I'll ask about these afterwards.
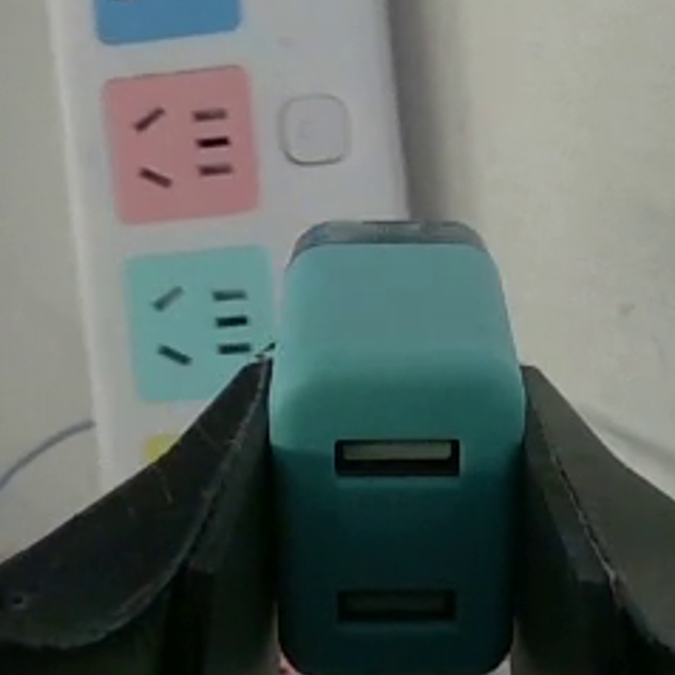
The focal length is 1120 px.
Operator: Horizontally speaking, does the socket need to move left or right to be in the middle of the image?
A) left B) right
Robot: B)
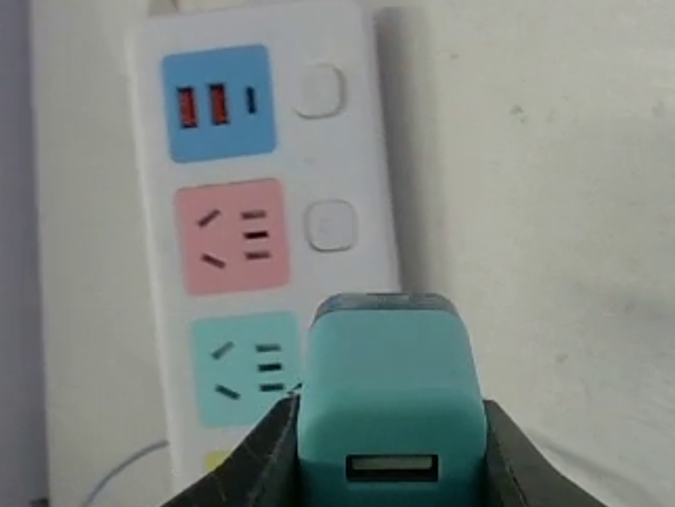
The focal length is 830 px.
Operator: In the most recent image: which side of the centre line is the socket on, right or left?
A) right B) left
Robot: B)
